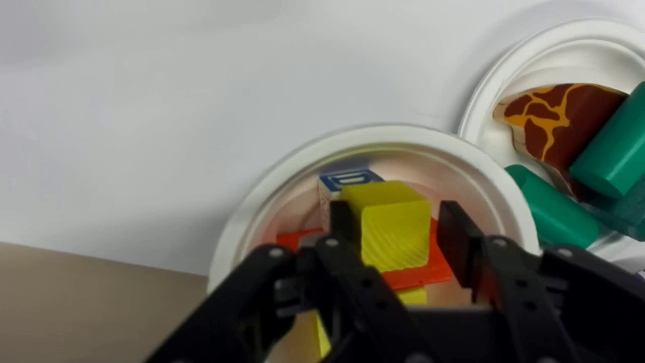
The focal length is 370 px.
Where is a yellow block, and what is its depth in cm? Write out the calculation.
Position in the image: (390, 208)
Opposite edges: (383, 182), (392, 270)
Size in pixels = √((392 - 383)² + (270 - 182)²) = 88 px
Real size ≈ 3.8 cm
Depth = focal length · real size / size in pixels = 370 · 3.8 / 88 = 16.0 cm
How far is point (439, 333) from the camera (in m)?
0.087
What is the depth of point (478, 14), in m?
0.205
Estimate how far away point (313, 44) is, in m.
0.196
